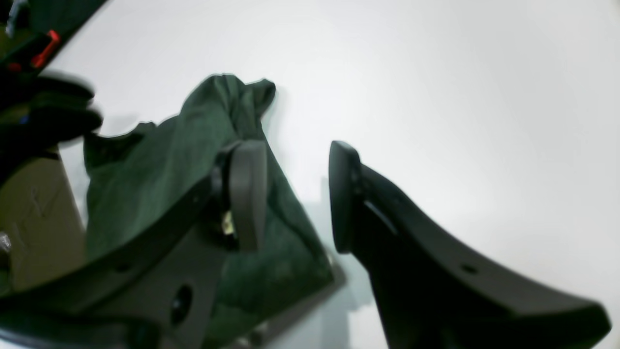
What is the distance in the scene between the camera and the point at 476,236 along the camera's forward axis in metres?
0.184

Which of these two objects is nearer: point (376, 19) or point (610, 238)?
point (610, 238)

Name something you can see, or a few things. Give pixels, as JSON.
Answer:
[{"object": "shirt", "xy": [193, 165]}]

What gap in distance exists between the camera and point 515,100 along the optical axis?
0.624 ft

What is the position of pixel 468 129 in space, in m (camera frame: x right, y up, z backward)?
(0.118, 0.034, -0.196)

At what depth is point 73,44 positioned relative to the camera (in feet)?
1.099

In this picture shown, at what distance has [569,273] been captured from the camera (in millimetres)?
167

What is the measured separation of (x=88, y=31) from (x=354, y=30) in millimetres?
337

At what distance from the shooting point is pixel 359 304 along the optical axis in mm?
198

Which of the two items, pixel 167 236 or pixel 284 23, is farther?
pixel 284 23

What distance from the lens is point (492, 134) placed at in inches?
7.53

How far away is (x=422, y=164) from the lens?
0.202 m

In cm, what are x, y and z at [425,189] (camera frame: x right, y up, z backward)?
(8.6, -1.1, -19.8)

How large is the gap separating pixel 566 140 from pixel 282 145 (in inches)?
8.14

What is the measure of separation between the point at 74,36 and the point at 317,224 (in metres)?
0.399

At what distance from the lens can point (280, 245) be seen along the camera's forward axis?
204 millimetres

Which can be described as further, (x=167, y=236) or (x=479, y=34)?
(x=479, y=34)

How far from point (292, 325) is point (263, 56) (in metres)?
0.238
